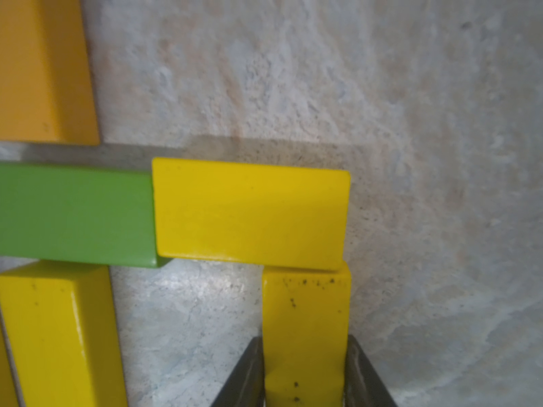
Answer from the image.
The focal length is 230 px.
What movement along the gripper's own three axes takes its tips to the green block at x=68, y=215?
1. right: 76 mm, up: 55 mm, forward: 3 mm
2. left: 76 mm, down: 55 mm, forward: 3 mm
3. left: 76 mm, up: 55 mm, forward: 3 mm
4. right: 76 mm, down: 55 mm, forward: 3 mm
3
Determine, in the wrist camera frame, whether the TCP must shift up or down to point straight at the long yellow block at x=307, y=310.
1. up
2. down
1
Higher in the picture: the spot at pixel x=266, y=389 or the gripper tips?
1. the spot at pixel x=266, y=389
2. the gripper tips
2
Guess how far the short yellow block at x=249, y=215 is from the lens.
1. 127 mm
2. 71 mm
2
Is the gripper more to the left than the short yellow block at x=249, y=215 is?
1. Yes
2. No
2
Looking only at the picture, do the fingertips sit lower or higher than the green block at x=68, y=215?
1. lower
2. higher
1
